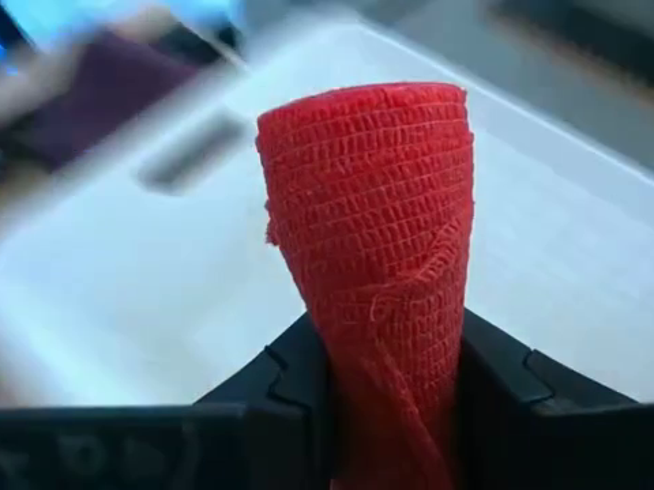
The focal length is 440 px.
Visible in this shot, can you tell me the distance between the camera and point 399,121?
6.9 cm

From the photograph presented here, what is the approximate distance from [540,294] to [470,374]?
0.35m

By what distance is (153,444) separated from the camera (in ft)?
0.12

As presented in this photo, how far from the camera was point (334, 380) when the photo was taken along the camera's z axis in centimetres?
7.7

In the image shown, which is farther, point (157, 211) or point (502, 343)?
point (157, 211)

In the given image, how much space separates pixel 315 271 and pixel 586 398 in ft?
0.14

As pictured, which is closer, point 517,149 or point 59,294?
point 59,294

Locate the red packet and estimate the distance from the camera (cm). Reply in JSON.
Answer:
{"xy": [368, 204], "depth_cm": 6.9}

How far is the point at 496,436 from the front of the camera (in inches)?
2.64

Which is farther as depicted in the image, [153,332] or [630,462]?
[153,332]

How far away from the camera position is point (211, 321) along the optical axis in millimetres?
360

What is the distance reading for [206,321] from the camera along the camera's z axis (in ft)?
1.18

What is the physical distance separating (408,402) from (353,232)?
30mm

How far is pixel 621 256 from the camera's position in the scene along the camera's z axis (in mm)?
399

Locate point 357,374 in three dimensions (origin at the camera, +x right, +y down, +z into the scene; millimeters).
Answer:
(5, 22, 74)

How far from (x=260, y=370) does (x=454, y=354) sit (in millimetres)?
34

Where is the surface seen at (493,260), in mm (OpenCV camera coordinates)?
(154, 14, 401)

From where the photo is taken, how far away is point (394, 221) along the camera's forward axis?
0.07m
